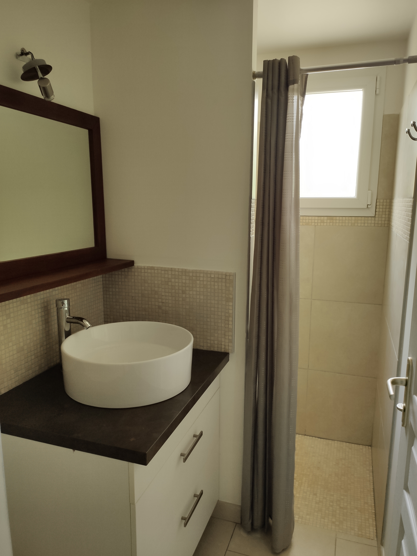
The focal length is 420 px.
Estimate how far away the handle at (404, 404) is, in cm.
119.1
